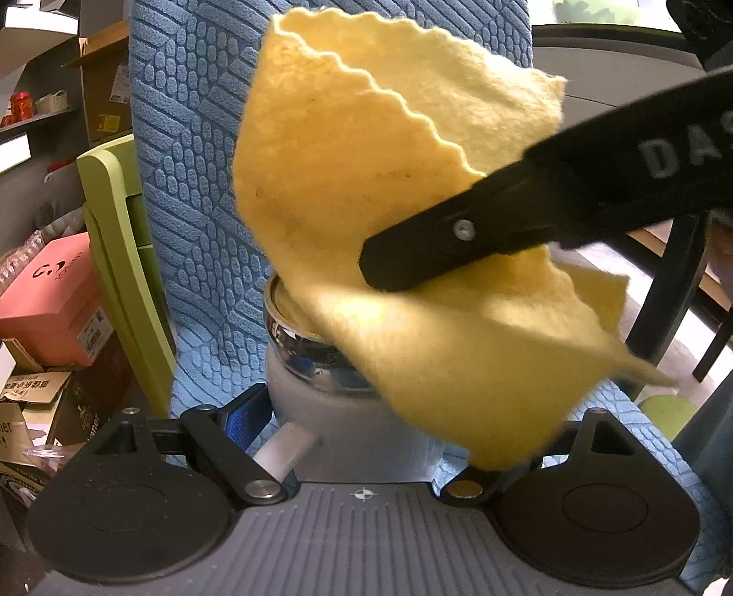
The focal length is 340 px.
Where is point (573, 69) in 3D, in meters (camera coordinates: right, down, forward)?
(0.317, -0.359, 0.350)

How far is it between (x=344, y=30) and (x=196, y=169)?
0.585ft

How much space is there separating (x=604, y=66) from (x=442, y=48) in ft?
1.45

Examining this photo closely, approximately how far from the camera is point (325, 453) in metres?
0.11

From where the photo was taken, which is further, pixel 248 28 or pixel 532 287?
pixel 248 28

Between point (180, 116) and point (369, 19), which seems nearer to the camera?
point (369, 19)

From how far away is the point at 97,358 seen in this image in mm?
471

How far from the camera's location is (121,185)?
29.9 centimetres

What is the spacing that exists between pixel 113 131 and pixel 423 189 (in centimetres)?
115.3

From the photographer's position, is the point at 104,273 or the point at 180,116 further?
the point at 104,273

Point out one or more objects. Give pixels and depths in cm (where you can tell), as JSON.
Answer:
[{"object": "blue quilted chair cover", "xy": [193, 193], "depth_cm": 22.3}, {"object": "pink box", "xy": [51, 294]}, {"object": "yellow cloth", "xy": [336, 176]}, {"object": "mug", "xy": [330, 394], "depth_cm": 9.9}, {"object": "green stool", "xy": [115, 220], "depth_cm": 30.5}]

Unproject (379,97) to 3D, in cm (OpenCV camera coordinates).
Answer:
(0.4, -5.7, 8.0)

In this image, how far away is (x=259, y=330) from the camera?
0.26 meters

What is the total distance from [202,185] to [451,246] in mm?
214

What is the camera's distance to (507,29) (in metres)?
0.21

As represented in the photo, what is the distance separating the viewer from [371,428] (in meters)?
0.10

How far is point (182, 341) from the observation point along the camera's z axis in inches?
10.40

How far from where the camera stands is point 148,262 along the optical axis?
363mm
